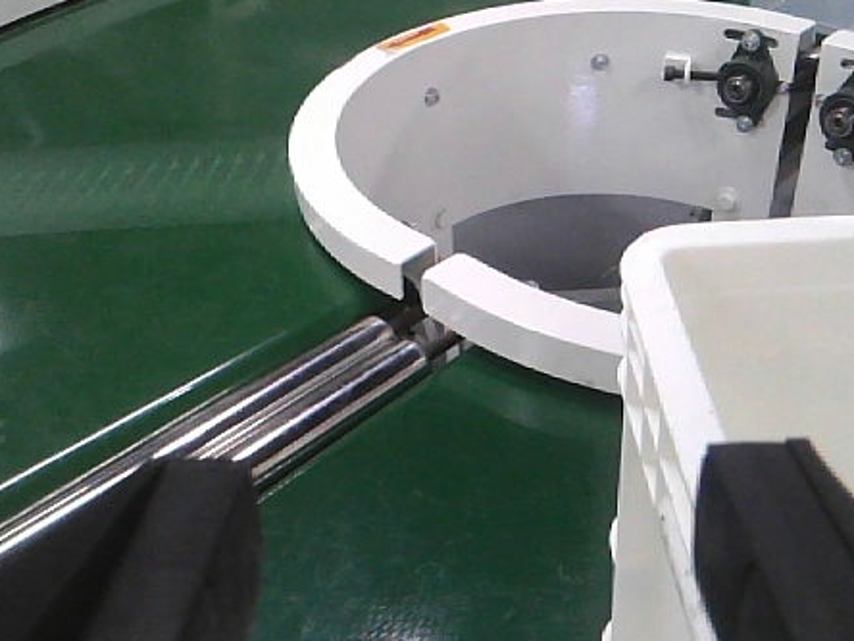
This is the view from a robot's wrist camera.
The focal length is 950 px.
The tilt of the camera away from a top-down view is 52°.
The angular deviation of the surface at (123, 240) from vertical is 90°.
